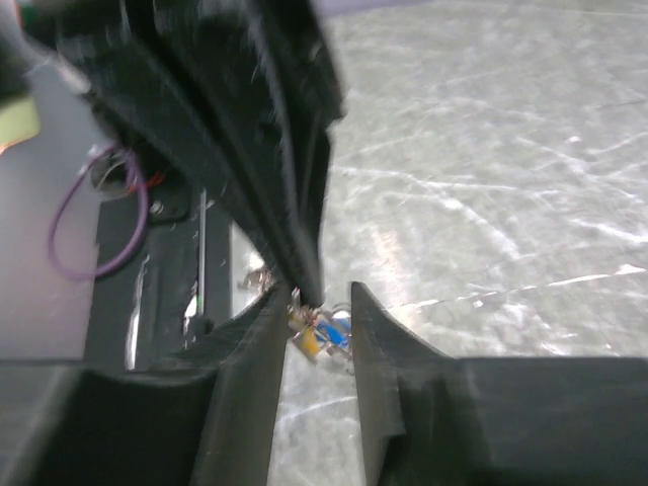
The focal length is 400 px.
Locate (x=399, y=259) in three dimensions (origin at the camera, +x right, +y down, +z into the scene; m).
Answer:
(0.074, 0.020, 0.435)

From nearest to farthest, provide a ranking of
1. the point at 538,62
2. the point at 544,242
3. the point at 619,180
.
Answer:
the point at 544,242 < the point at 619,180 < the point at 538,62

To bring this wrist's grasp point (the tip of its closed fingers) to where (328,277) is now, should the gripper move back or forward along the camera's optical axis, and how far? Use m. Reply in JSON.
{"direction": "forward", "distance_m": 0.282}

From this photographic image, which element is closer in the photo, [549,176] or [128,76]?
[128,76]

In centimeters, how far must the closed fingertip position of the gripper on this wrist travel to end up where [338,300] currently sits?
27.3

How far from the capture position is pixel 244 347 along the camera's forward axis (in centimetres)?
8.5

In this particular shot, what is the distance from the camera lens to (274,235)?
0.483 ft

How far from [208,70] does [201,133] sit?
2.1 centimetres

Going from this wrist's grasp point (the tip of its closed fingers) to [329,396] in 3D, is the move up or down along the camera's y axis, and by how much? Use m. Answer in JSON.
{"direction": "down", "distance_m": 0.128}

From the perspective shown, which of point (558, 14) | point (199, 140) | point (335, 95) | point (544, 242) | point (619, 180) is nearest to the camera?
point (199, 140)

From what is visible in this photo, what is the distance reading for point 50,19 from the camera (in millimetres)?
99

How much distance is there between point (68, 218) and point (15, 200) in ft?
0.296

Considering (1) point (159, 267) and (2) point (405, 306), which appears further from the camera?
(1) point (159, 267)

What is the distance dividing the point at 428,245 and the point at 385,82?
265 mm

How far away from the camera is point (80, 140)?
21.90 inches

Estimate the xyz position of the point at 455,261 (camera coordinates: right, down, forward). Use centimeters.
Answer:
(13.3, 2.2, 42.8)

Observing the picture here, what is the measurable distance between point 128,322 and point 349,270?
0.243m

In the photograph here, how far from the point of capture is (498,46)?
1.913 feet

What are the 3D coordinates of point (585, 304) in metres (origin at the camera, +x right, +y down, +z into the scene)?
(0.254, 0.063, 0.394)

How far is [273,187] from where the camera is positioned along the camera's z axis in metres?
0.135

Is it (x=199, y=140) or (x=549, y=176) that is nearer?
(x=199, y=140)

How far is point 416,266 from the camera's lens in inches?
16.89

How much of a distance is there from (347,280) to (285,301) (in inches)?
11.80

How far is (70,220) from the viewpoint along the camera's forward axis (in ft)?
1.614

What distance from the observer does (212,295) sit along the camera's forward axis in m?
0.435

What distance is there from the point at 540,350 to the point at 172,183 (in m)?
0.451

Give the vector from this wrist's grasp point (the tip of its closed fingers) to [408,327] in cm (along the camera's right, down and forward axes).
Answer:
(8.2, 6.8, 24.9)
